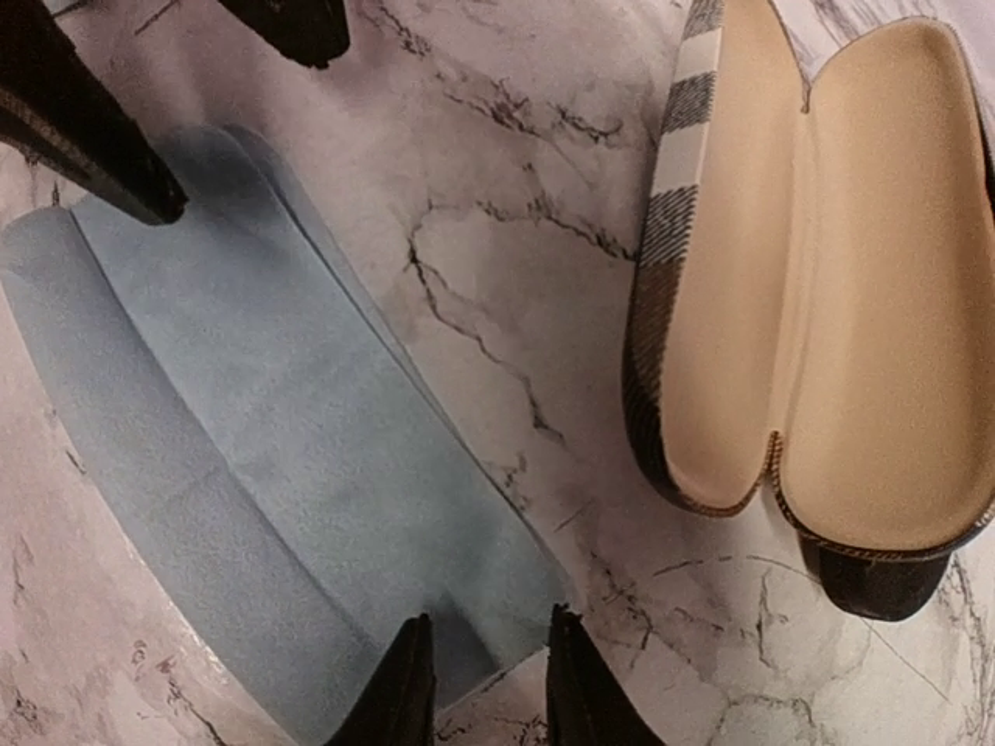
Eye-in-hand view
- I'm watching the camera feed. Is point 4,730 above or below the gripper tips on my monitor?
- below
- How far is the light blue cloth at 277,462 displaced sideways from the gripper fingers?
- 41 mm to the left
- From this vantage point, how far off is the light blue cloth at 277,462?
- around 98 mm
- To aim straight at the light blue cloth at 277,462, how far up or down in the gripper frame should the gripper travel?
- 28 mm up
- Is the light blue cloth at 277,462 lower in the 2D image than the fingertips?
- no
